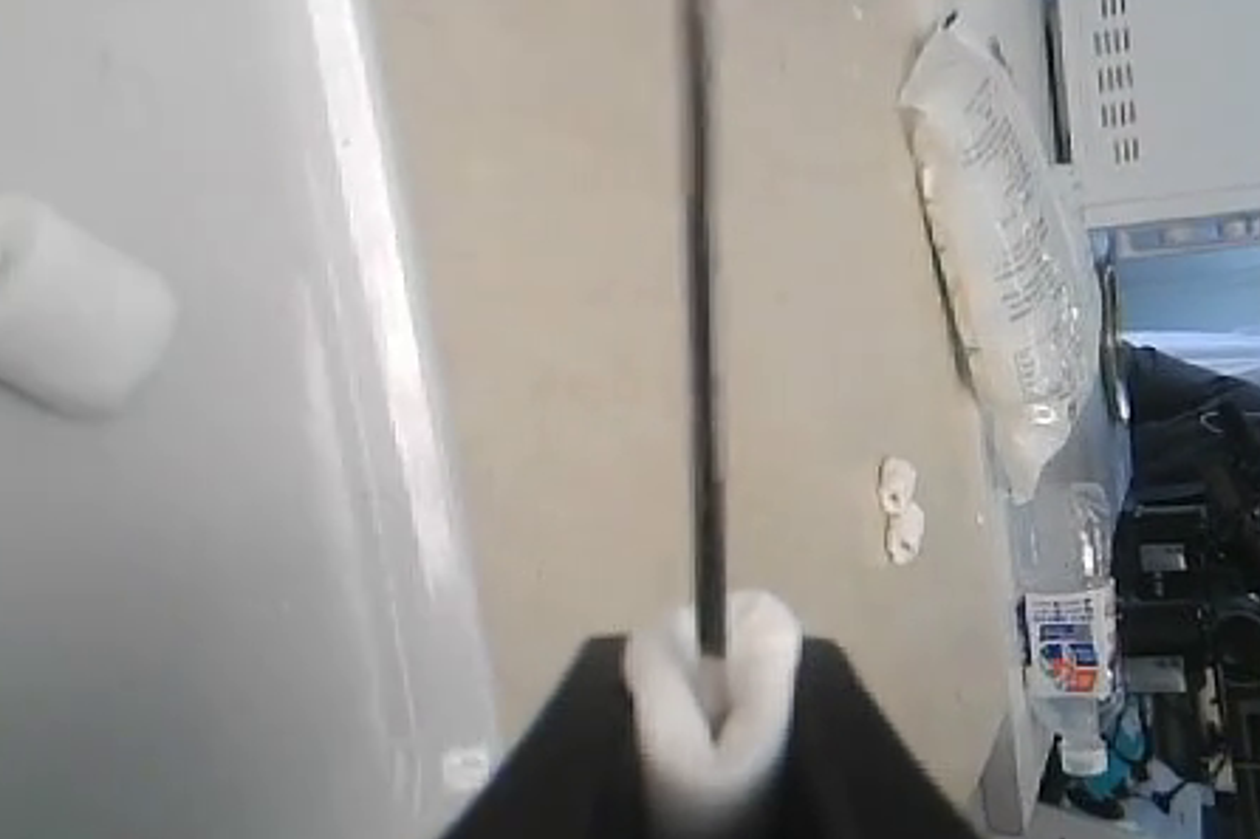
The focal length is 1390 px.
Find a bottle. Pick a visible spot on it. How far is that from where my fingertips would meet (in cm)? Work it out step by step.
Where the fingertips would meet: pixel (718, 727), depth ≈ 12.0 cm
Bottle: pixel (1063, 526), depth ≈ 92.6 cm
Ahead = object depth - fingertip depth = 92.6 - 12.0 = 80.6 cm
Right of the fingertips ≈ 24.1 cm
Down from the fingertips ≈ 8.1 cm
Total distance = √(ahead² + right² + down²) = √(80.6² + 24.1² + 8.1²) = 84.5 cm
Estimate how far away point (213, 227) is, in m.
0.230
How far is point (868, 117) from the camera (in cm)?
71.9
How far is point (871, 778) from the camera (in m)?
0.091
